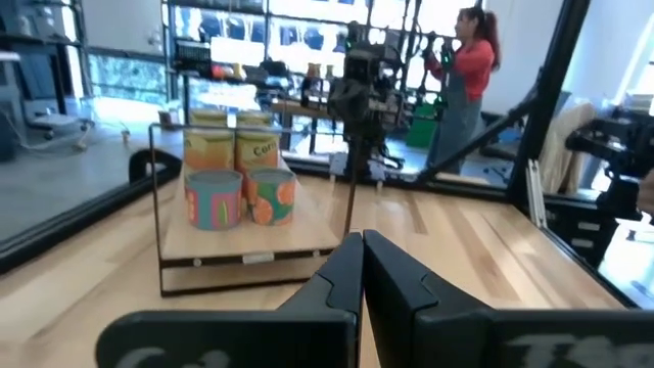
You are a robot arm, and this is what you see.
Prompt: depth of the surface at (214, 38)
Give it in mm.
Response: 3674 millimetres

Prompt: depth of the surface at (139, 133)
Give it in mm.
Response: 3663 millimetres

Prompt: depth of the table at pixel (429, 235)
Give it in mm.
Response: 554 millimetres

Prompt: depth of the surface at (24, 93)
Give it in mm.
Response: 3281 millimetres

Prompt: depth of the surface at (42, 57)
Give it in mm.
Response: 3417 millimetres

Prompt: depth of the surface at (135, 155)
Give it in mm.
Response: 644 millimetres

